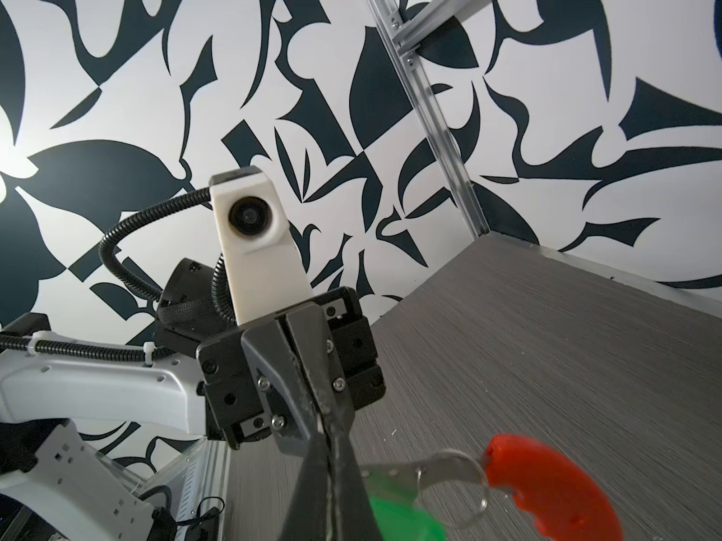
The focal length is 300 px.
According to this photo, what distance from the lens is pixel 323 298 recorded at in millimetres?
186

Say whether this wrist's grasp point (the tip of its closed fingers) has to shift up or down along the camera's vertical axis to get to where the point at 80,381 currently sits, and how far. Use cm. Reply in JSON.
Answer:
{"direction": "down", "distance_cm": 3.8}

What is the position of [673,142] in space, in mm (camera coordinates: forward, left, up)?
(334, -313, 120)

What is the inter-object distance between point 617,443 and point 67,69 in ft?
2.796

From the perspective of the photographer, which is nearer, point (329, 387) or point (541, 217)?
point (329, 387)

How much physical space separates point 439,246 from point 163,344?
617mm

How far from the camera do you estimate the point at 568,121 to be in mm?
410

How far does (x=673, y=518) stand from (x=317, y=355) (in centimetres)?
34.5

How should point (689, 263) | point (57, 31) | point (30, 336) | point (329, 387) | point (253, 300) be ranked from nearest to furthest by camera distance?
point (329, 387), point (253, 300), point (30, 336), point (689, 263), point (57, 31)

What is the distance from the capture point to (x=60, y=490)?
11.49 inches

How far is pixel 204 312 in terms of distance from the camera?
0.216 metres

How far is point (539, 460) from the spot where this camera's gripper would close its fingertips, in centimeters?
6.5

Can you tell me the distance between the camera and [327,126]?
0.584 m

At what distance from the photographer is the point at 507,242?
0.623m

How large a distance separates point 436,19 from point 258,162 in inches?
14.01

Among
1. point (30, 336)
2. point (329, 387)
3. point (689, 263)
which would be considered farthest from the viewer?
point (689, 263)

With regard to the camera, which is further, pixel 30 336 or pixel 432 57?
pixel 432 57

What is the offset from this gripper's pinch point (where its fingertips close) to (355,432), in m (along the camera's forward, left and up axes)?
(0.394, 0.003, -0.194)

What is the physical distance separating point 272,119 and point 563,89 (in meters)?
0.442

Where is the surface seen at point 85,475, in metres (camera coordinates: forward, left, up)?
(0.315, 0.312, -0.217)

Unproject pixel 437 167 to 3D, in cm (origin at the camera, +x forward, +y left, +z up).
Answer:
(67.5, -16.3, 20.8)

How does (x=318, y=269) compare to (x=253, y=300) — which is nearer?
(x=253, y=300)

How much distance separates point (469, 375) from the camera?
0.459 metres

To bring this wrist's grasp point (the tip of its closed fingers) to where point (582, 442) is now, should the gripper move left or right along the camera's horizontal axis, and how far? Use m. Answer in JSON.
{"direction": "right", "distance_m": 0.238}

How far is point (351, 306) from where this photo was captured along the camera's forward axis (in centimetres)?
18.7

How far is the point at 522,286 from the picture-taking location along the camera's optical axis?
1.731 ft

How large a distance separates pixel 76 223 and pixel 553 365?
777 millimetres
